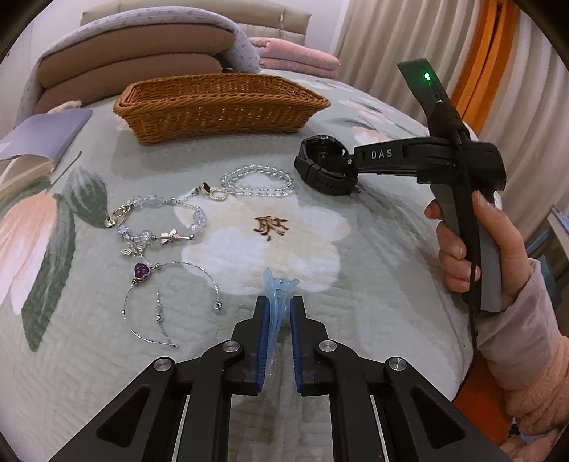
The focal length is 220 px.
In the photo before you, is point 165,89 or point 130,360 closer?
point 130,360

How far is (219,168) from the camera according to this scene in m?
0.215

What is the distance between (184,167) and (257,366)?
0.203 m

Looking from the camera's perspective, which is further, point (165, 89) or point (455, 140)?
point (165, 89)

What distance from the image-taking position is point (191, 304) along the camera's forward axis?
117 millimetres

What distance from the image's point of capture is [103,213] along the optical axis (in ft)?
0.475

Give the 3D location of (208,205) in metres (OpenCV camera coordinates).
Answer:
(-0.061, -0.021, 0.175)

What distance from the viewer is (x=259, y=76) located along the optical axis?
1.172ft

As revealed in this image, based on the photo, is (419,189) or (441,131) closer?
(441,131)

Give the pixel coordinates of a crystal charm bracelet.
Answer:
[159,223]

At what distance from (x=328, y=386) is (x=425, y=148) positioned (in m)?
0.150

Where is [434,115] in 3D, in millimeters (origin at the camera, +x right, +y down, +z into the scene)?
(109, -86, 120)

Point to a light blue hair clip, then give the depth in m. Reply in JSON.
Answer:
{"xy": [276, 291], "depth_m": 0.132}

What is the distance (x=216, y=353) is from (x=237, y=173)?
181 millimetres

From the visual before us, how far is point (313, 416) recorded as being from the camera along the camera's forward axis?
0.292 ft

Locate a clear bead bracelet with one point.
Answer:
(257, 181)

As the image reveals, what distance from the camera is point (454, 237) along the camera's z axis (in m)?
0.146

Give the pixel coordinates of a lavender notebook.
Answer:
[43,138]

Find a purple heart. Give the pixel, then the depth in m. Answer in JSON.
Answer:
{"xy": [141, 272], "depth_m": 0.116}

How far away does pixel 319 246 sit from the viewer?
0.171 meters

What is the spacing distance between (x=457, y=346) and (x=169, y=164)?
1.079ft

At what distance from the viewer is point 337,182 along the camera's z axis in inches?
8.43
